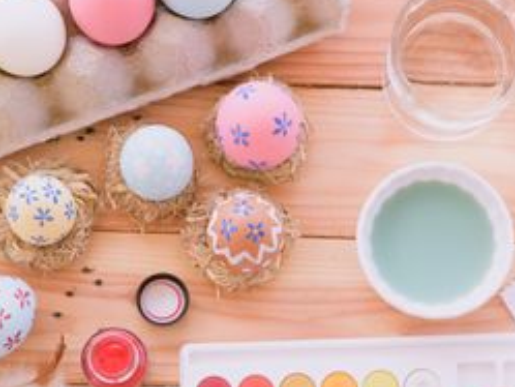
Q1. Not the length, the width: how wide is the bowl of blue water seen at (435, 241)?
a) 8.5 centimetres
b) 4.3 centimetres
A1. a)

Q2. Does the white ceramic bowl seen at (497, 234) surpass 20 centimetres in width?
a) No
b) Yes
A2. a)

